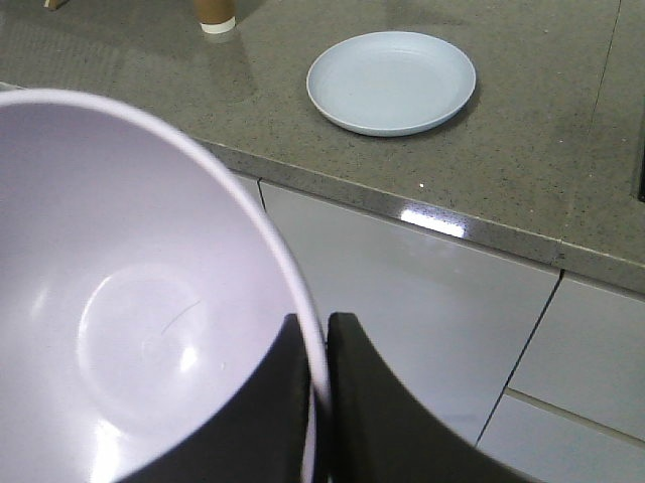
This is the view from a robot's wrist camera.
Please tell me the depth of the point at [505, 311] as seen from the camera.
about 25.3 inches

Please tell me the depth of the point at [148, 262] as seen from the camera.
about 6.3 inches

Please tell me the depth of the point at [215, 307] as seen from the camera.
about 6.2 inches

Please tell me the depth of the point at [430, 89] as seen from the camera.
about 26.5 inches

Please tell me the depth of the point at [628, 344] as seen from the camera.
about 22.8 inches

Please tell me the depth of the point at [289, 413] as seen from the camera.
about 2.9 inches

